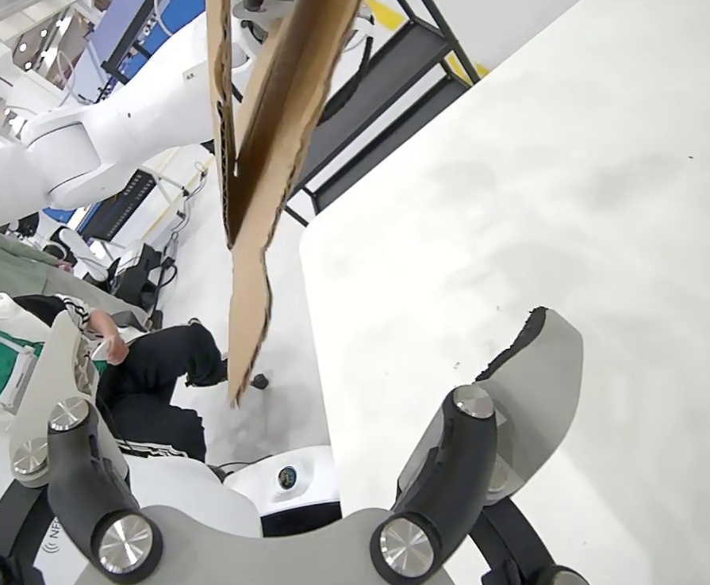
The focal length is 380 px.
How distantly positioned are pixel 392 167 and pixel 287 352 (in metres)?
1.221

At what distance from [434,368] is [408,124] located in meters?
1.299

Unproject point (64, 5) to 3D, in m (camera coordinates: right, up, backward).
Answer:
(-3.734, 3.762, -4.091)

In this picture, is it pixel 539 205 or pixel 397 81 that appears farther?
pixel 397 81

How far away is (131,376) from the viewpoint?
110.6 centimetres

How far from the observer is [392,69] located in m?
1.276

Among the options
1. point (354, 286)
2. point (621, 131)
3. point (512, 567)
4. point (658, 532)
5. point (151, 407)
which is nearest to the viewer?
point (512, 567)

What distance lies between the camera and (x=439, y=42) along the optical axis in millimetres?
1159

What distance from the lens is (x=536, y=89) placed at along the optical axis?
0.470 m

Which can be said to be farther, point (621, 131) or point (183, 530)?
point (621, 131)

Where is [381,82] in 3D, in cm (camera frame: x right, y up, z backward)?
(8.1, 71.5, -129.2)

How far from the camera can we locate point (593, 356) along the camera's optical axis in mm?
322

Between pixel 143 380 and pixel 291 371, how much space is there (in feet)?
2.049

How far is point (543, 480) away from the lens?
305 mm

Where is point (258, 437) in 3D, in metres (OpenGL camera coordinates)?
(-0.415, -0.605, -1.539)

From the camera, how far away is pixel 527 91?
1.570ft

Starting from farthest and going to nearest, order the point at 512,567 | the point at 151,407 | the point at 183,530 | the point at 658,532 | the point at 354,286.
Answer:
the point at 151,407 > the point at 354,286 > the point at 658,532 > the point at 512,567 > the point at 183,530

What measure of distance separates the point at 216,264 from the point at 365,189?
2.243m

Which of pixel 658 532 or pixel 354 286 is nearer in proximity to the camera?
pixel 658 532

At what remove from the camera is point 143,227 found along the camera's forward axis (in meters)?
3.782

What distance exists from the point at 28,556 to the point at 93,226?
162.97 inches

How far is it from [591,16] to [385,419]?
1.735ft

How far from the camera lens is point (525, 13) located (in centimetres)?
165.3
